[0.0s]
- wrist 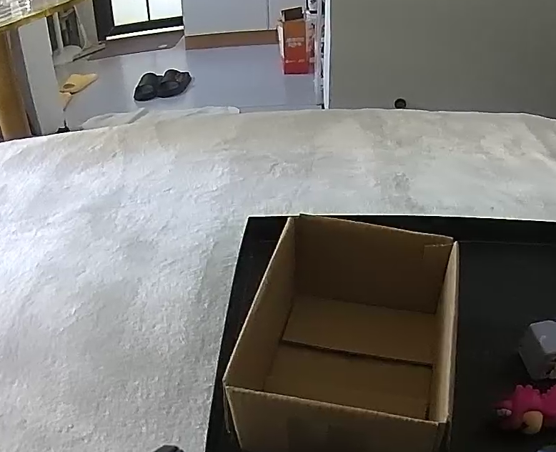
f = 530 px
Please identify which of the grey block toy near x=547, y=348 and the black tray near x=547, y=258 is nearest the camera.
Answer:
The nearer one is the grey block toy.
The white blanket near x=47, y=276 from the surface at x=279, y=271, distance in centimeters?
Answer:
I get 31.6 cm.
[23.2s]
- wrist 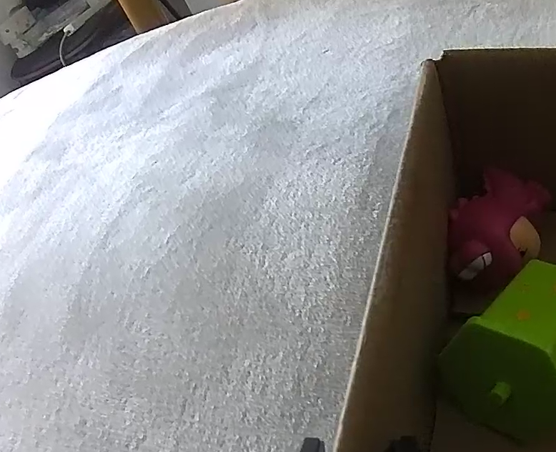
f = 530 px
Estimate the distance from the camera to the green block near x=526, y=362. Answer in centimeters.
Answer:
The green block near x=526, y=362 sits about 15.1 cm away.
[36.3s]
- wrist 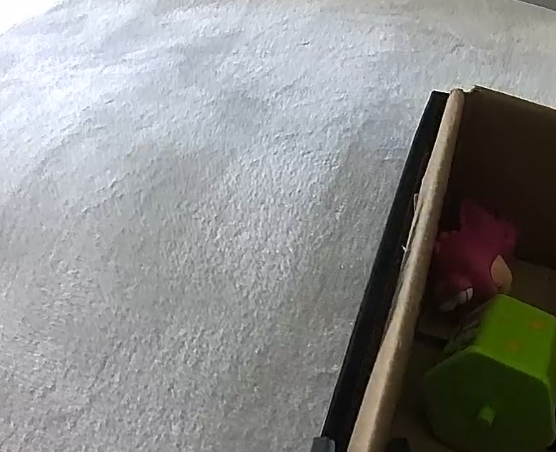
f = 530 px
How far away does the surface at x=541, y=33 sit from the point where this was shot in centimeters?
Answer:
Approximately 53.5 cm.
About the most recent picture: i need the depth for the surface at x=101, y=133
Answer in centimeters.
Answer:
Close to 38.7 cm.
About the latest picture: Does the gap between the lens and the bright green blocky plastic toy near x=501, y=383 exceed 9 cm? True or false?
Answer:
True
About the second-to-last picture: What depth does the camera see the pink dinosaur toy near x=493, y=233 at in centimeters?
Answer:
19.9 cm, roughly.
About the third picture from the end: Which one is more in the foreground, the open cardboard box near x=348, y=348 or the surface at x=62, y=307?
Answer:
That would be the open cardboard box near x=348, y=348.
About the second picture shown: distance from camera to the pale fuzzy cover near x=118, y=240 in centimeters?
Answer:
39.8 cm from the camera.
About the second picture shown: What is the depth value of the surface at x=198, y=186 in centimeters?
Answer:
About 40.0 cm from the camera.
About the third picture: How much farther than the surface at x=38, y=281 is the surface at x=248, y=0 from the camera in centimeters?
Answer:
The surface at x=248, y=0 sits 31.5 cm further back.
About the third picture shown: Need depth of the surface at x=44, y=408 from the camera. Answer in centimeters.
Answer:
Somewhere near 22.7 cm.
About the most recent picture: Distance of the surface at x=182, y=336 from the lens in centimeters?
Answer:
It's roughly 24.8 cm from the lens.
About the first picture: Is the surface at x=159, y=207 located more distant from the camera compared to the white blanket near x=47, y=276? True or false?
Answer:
True
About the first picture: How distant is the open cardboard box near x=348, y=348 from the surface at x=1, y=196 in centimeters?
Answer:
~63.1 cm
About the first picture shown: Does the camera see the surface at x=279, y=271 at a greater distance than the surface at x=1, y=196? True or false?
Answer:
False
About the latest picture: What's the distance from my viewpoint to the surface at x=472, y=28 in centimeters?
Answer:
Close to 53.2 cm.
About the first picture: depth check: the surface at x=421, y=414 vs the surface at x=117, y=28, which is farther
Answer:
The surface at x=117, y=28 is the farther one.
